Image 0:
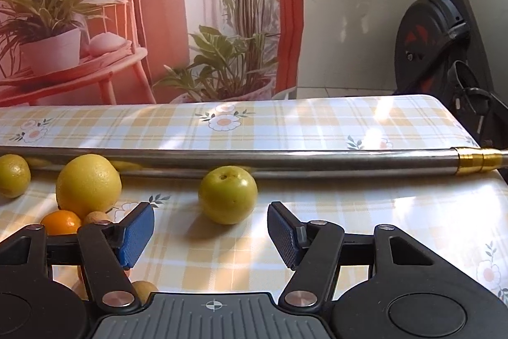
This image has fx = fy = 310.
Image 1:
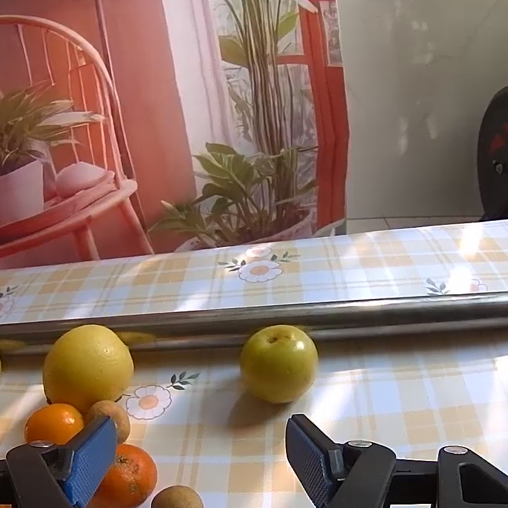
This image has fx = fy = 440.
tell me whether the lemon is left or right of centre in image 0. Left
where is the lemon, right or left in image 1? Left
